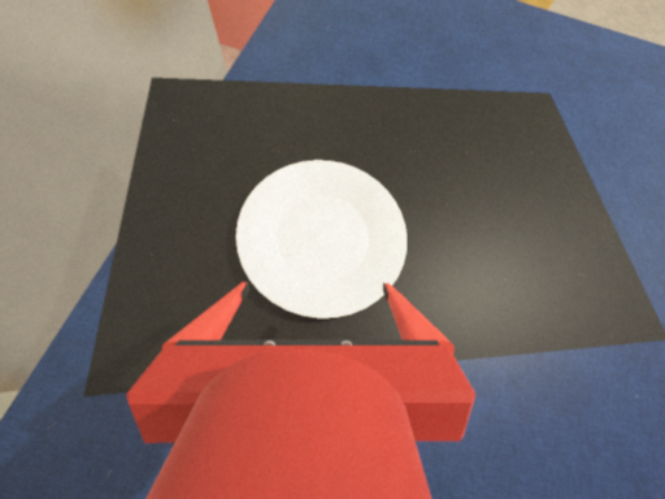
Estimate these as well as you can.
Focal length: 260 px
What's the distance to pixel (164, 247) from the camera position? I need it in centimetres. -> Approximately 28.4 cm.
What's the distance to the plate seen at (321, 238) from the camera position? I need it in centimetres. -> Approximately 30.2 cm.
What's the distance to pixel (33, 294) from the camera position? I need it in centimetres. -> Approximately 50.4 cm.
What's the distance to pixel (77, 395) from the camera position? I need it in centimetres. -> Approximately 23.3 cm.
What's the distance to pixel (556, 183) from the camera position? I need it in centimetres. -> Approximately 37.2 cm.
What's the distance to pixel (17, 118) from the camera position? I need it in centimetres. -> Approximately 40.5 cm.
